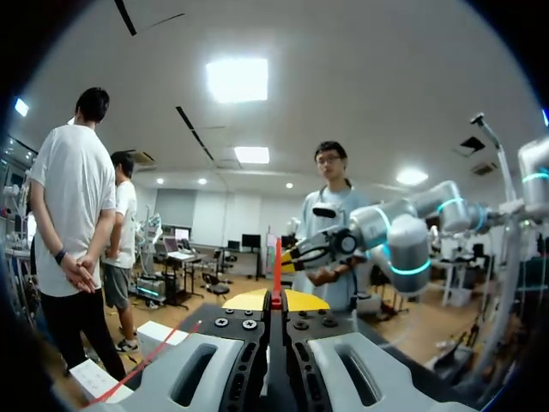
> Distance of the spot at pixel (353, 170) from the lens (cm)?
360.1
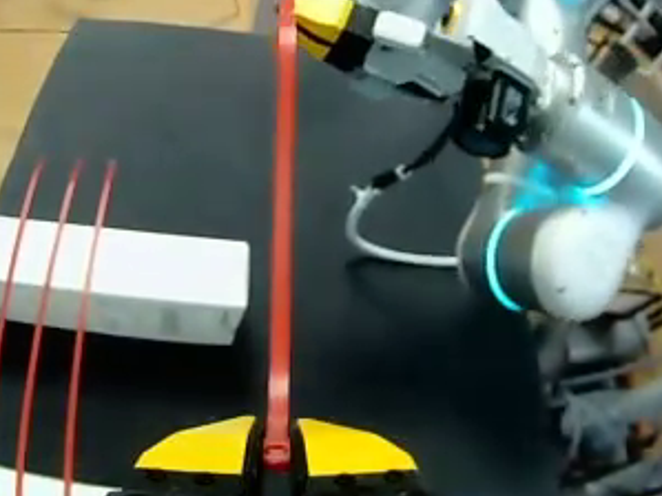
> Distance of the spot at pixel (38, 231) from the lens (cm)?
34.9
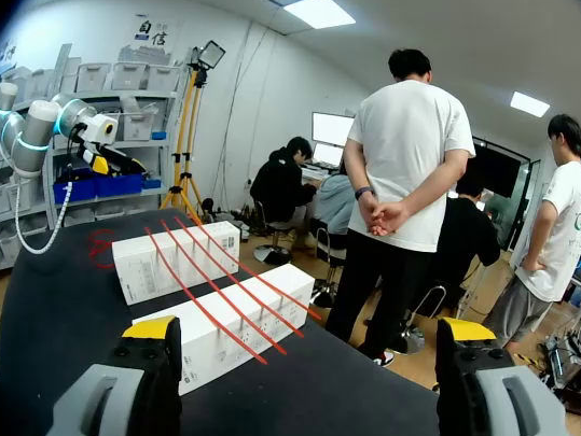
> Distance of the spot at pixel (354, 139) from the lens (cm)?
88.4
